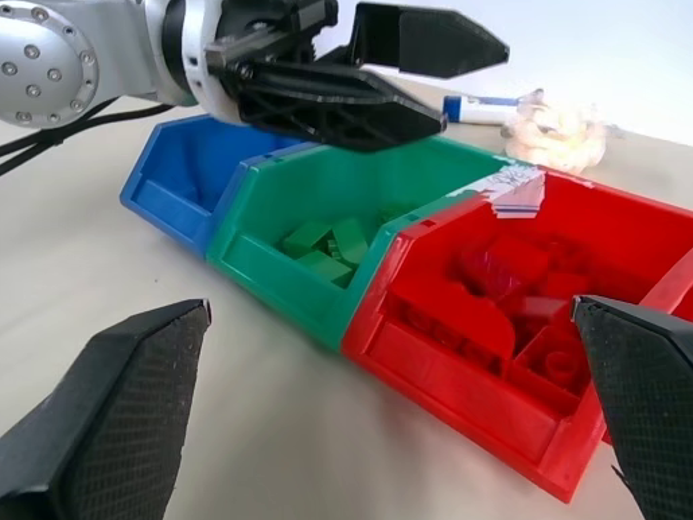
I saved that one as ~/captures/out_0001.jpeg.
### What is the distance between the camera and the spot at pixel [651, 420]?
The camera is 7.4 centimetres from the spot at pixel [651, 420].

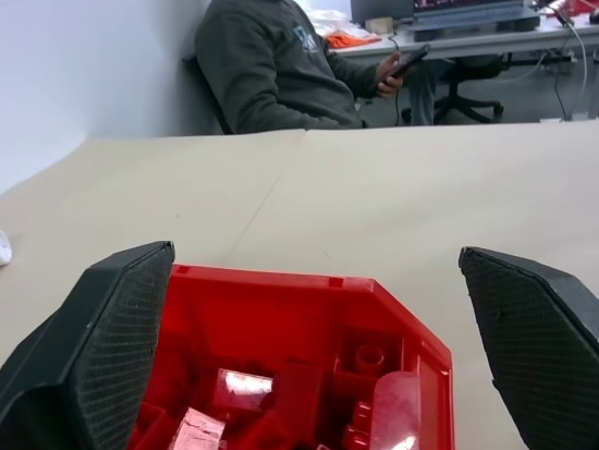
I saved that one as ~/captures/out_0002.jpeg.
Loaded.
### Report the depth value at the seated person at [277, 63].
About 97.8 centimetres from the camera.

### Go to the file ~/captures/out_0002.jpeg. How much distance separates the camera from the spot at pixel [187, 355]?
I'd say 25.9 centimetres.

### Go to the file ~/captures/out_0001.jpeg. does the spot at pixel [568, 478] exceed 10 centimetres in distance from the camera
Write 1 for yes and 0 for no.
1

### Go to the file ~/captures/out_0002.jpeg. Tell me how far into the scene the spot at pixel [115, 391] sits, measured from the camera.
Approximately 6.8 centimetres.

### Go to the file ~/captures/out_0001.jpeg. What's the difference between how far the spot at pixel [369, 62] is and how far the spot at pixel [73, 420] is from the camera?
Close to 19.4 centimetres.

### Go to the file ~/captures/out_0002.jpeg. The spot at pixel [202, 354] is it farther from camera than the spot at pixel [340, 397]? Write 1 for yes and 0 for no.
1

